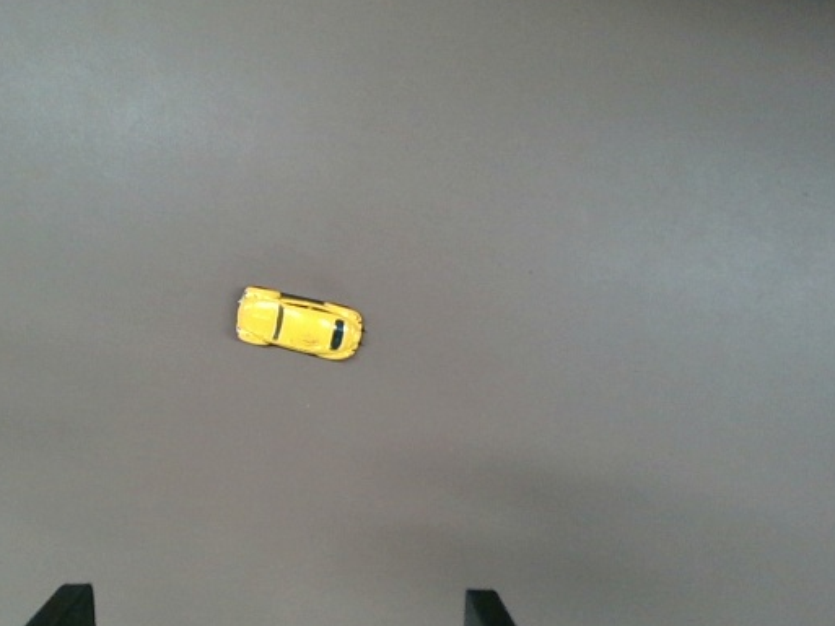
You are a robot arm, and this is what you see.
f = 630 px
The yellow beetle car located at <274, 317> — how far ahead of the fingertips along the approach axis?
0.368 m
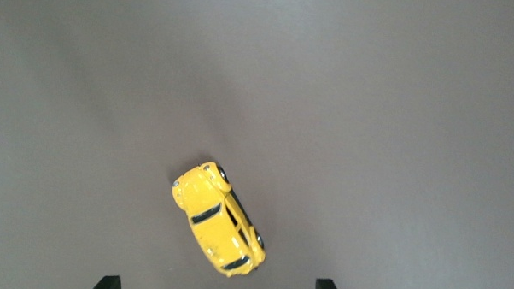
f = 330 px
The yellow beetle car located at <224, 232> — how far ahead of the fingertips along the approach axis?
0.107 m
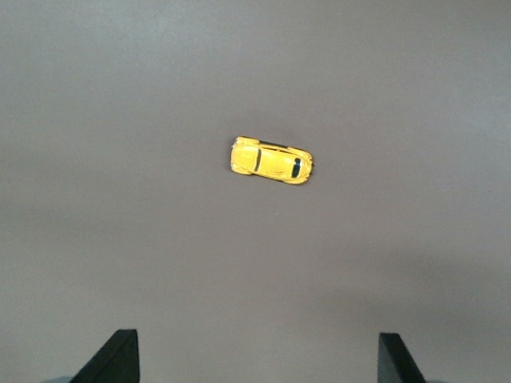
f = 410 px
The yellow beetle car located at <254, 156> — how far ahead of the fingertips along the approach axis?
0.369 m
